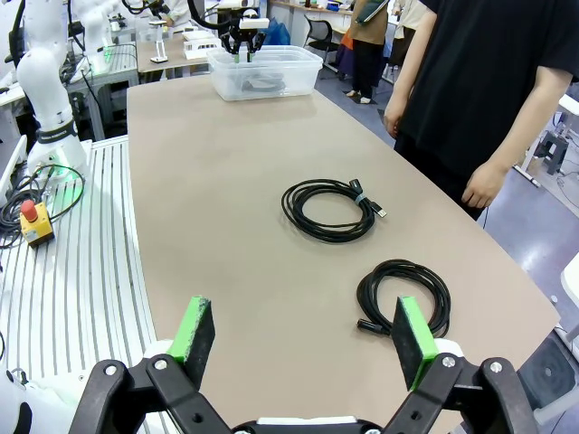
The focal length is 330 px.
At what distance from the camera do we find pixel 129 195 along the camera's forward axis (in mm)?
779

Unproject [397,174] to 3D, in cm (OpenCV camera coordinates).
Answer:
(23.2, -11.0, 67.9)

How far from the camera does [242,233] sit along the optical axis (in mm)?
512

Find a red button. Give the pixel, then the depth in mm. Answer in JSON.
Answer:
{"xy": [29, 212], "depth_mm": 571}

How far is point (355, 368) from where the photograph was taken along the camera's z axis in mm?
361

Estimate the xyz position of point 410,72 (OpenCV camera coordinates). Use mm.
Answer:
(365, -466, 879)

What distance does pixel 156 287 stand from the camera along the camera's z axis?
0.421 metres

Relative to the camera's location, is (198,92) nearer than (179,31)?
Yes

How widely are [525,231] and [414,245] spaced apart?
2.146 metres

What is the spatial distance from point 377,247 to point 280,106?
1.818ft

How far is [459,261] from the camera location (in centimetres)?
50.6

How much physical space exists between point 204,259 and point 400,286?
291mm

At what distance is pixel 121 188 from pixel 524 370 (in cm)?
135.2

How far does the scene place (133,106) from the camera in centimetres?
84.8

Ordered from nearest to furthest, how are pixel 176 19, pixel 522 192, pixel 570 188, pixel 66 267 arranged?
1. pixel 66 267
2. pixel 176 19
3. pixel 522 192
4. pixel 570 188

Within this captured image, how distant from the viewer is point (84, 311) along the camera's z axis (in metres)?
0.524

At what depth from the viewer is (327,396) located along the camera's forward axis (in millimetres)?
334

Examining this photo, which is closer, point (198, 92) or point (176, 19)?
point (198, 92)
